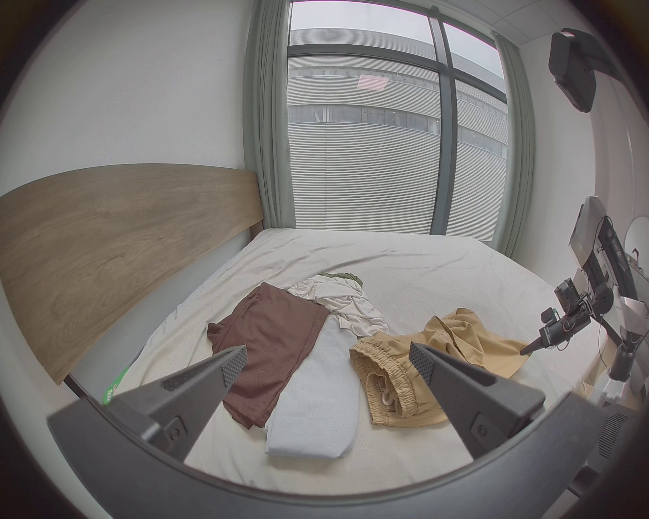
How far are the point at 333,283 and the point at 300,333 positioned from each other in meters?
0.242

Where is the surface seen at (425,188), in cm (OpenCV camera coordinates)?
(93.1, -65.9, 140.5)

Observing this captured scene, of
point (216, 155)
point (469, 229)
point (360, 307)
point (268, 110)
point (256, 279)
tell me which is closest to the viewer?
point (360, 307)

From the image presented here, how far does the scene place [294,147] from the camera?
4.263ft

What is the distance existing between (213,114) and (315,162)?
856 millimetres

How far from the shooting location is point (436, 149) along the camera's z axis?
1.259 meters

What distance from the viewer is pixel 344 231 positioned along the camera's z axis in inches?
54.30

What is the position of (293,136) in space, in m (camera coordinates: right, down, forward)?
(-0.252, -1.028, 1.263)

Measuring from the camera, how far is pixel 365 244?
110.4 cm

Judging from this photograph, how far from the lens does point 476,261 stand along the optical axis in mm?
879

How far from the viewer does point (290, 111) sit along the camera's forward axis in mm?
1174

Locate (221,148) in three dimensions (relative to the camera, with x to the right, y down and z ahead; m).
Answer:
(-0.614, -0.668, 0.848)

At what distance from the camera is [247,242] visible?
50.35 inches

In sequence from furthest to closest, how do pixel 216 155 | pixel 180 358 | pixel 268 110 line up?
pixel 268 110, pixel 216 155, pixel 180 358

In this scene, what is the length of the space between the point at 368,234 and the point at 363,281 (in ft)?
2.370

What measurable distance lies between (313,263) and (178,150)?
0.793 m

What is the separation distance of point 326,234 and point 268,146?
0.798 m

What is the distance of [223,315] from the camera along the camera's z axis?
469 millimetres

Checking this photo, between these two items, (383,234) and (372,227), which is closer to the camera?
(383,234)

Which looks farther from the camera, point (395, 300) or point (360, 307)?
point (395, 300)

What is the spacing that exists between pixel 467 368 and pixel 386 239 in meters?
1.257

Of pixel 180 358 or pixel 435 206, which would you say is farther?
pixel 435 206

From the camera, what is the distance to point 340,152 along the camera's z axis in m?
1.313
